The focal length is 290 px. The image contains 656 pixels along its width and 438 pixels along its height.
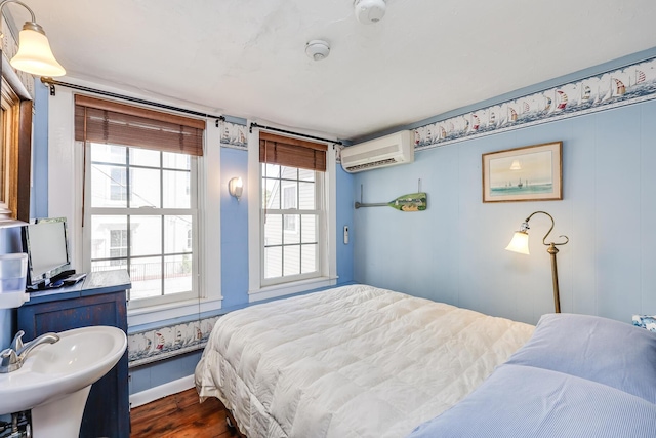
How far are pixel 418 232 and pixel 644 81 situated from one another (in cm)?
180

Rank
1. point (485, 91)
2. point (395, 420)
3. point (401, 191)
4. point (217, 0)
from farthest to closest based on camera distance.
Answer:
1. point (401, 191)
2. point (485, 91)
3. point (217, 0)
4. point (395, 420)

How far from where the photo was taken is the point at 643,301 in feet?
5.69

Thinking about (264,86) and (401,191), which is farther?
(401,191)

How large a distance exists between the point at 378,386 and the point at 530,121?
2165 millimetres

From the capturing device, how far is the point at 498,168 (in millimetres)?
2340

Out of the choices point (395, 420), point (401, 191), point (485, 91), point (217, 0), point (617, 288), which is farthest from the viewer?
point (401, 191)

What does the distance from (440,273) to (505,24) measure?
1.97 m

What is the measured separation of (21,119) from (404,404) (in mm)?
2035

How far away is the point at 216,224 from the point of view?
101 inches

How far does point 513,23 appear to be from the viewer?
1.45 metres

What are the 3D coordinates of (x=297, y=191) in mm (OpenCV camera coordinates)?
(-340, -311, 3273)

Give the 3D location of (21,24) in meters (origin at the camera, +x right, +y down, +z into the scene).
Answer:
(-1.50, -0.95, 1.43)

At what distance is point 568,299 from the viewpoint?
2.01 meters

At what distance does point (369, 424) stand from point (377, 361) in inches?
17.2

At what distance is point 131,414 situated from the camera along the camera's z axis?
2.06 m

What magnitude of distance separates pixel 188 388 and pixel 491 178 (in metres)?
2.99

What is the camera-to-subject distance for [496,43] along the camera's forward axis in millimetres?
1626

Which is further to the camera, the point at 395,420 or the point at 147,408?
the point at 147,408

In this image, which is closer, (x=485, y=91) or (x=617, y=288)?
(x=617, y=288)

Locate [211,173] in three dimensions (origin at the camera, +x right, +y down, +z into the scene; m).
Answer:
(-1.01, -0.39, 2.54)

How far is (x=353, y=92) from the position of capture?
7.37 ft

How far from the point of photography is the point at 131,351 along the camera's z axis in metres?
2.12
